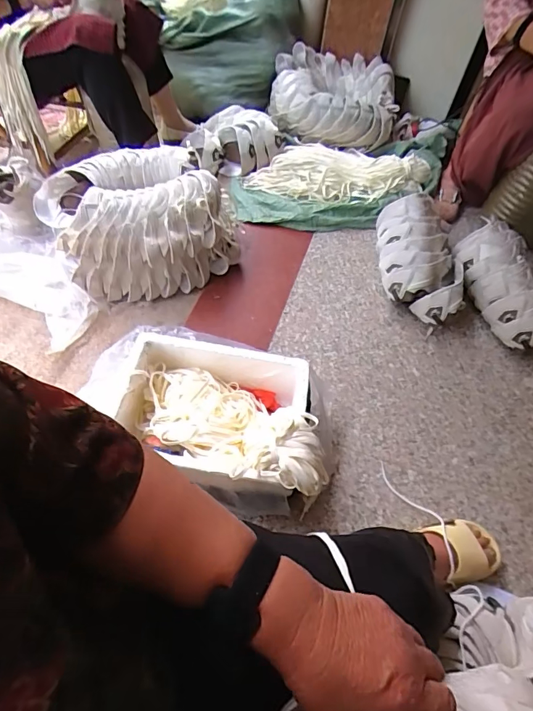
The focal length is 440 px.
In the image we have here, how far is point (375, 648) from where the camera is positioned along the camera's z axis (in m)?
0.294

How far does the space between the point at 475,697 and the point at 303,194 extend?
4.223ft

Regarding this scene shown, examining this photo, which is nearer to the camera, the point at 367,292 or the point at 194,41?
the point at 367,292

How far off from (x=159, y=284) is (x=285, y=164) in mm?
603

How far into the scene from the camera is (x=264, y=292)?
1.158 meters

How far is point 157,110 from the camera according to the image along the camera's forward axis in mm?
1651

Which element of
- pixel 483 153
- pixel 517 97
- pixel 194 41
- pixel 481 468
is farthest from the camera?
pixel 194 41

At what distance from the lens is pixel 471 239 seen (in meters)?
1.145

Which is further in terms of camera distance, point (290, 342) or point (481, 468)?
point (290, 342)

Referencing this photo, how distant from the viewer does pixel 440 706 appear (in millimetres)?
288

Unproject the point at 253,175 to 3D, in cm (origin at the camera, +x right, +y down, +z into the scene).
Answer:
(-4.2, -59.1, 144.2)

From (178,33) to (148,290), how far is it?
1178 millimetres

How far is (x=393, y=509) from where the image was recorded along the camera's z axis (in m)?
0.861

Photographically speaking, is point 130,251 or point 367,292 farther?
point 367,292

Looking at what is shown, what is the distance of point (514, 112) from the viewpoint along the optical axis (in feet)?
3.501

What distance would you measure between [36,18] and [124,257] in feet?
3.255

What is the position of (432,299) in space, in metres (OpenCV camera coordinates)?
(0.401, -0.136, 1.057)

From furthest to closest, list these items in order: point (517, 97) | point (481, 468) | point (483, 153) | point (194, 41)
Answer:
point (194, 41) → point (483, 153) → point (517, 97) → point (481, 468)

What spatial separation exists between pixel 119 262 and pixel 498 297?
92.7cm

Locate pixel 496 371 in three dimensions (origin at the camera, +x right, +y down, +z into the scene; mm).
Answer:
(562, 40, 1069)

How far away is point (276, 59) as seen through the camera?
1.464 m

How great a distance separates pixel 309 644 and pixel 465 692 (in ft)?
0.647

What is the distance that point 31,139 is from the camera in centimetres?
148.1
